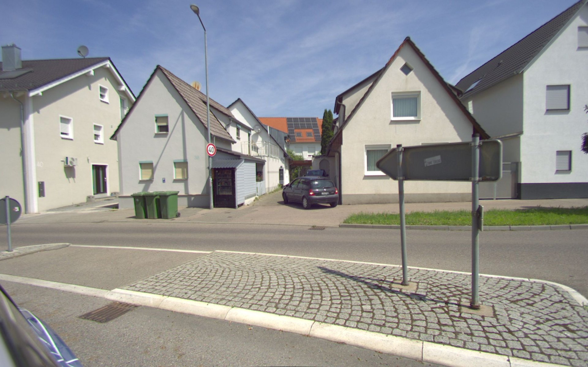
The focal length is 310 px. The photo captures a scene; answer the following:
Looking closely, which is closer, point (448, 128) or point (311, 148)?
point (448, 128)

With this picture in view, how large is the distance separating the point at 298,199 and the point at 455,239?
8.35 meters

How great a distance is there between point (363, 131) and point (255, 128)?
13961 millimetres

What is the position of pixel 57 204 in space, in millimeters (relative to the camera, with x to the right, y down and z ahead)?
(-13116, 1200, 17295)

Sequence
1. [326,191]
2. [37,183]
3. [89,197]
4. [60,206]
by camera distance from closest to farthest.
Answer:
[326,191]
[37,183]
[60,206]
[89,197]

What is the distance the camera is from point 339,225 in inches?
370

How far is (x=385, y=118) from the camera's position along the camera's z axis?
14570 mm

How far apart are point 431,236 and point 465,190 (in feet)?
27.7

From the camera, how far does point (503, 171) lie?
295cm

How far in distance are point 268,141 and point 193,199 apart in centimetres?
1280

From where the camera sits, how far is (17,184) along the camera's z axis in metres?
15.7

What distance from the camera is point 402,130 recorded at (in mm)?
14545

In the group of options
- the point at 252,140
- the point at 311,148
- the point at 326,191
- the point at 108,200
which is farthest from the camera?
the point at 311,148

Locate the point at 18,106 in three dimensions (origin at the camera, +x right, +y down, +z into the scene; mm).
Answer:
(-13808, -3772, 15586)

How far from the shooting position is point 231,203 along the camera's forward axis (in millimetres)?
14694

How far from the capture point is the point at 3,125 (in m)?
15.7

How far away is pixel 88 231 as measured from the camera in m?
10.2

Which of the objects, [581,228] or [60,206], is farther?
[60,206]

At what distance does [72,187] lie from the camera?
60.4 ft

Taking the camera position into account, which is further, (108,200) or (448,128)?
(108,200)

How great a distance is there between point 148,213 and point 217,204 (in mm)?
3261

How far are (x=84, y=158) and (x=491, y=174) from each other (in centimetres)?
2241

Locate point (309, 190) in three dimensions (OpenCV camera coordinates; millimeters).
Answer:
(906, 359, 13584)
